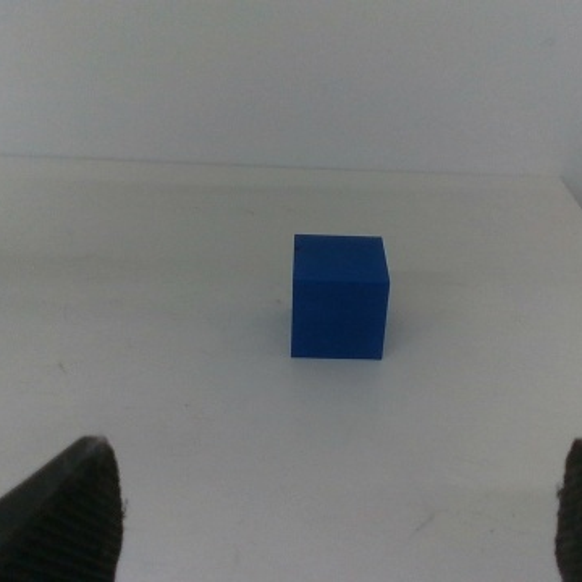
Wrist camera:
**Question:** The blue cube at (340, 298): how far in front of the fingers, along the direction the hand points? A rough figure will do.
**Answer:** 0.26 m

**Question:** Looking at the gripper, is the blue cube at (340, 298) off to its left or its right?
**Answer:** Right

